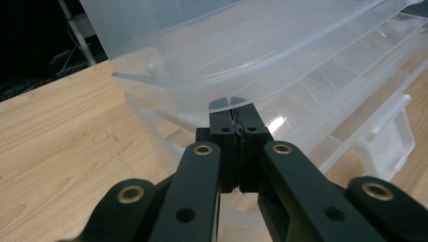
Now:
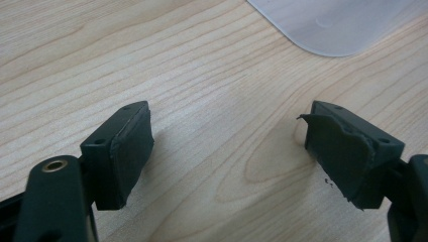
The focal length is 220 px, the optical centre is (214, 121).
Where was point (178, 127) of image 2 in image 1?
out of view
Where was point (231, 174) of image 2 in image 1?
out of view
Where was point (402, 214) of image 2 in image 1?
on the gripper
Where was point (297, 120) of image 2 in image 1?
out of view
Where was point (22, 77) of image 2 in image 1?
out of view
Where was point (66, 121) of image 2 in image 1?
out of view
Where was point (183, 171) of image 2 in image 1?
out of view
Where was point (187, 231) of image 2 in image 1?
out of view
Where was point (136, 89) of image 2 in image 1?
out of view
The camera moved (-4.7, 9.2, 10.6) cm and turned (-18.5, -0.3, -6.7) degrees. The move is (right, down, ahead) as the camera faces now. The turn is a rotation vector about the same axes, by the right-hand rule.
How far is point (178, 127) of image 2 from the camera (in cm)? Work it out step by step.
In image 1: out of view, so can't triangulate
Estimated depth ≈ 11.0 cm
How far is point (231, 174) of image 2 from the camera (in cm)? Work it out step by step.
In image 1: out of view, so can't triangulate
Estimated depth ≈ 10.1 cm
